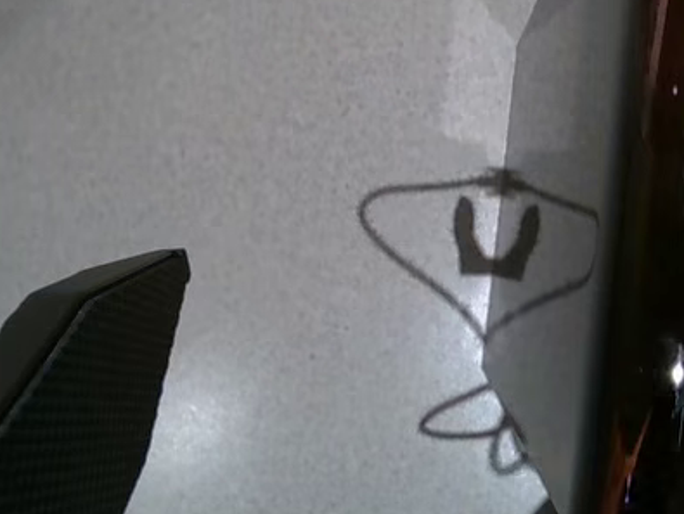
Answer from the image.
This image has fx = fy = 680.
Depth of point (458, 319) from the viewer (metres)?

0.595 metres

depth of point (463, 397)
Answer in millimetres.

595 millimetres

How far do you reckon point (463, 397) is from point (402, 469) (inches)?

3.3 inches

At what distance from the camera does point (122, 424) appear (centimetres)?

9.3 centimetres

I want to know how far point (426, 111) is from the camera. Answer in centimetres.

60.1 centimetres

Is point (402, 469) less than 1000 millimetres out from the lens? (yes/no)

Yes

